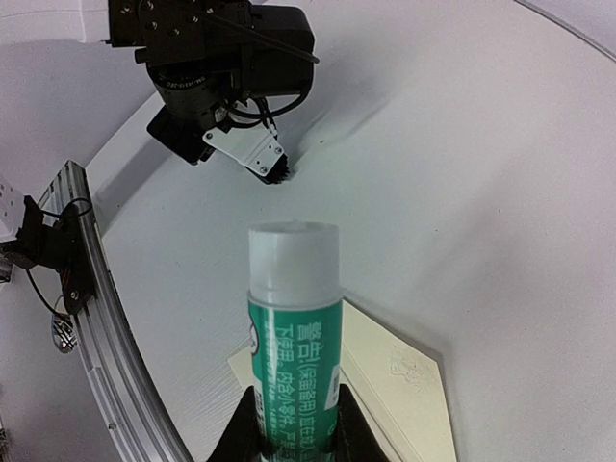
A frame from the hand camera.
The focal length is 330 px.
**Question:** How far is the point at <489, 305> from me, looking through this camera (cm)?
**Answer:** Approximately 24.9 cm.

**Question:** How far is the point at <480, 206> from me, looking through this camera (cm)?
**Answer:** Approximately 27.8 cm.

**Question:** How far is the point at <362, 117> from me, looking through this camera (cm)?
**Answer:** Approximately 35.4 cm.

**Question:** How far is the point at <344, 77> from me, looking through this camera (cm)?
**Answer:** Approximately 38.2 cm.

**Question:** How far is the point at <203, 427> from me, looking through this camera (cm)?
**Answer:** Approximately 30.1 cm.

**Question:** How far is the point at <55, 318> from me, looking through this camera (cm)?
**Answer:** Approximately 42.6 cm.

